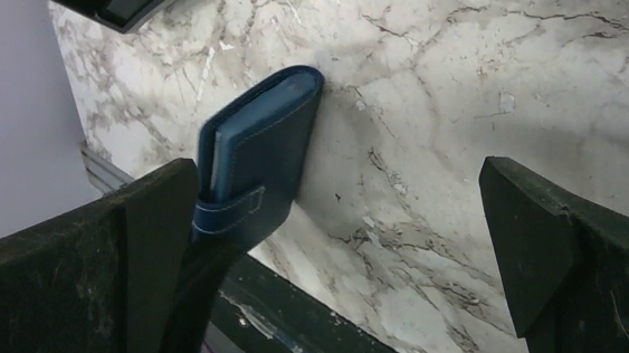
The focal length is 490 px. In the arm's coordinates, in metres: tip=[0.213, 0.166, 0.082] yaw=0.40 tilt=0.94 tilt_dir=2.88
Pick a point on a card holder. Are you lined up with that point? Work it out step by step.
Card holder: pixel (255, 136)
Where the gripper would land if lowered straight down: (474, 109)
Offset right in the image: about -0.079 m
Offset up in the image: about -0.021 m
Image right, in the arm's axes = (cos(yaw), sin(yaw)) = (cos(0.40), sin(0.40)) = (0.921, 0.389)
Image up, in the arm's axes = (-sin(yaw), cos(yaw)) = (-0.389, 0.921)
Move = offset right * image right + offset up * image up = -0.079 * (0.921, 0.389) + (-0.021) * (-0.389, 0.921) = (-0.065, -0.050) m
Target = tip + move = (0.213, 0.166) + (-0.065, -0.050) = (0.148, 0.116) m
Length of the move = sqrt((-0.065)^2 + (-0.050)^2) = 0.082 m
Lined up (within 0.02 m)? 0.082 >= 0.02, so no
